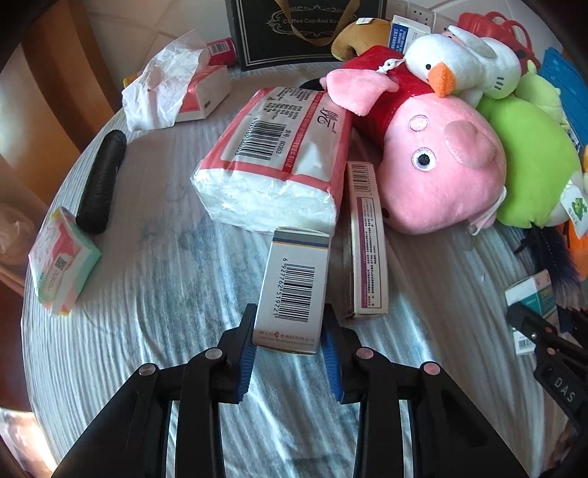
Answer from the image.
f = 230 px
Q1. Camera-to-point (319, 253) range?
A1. 10.9 centimetres

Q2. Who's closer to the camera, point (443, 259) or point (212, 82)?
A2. point (443, 259)

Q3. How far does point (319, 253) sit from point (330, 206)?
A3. 2.4 centimetres

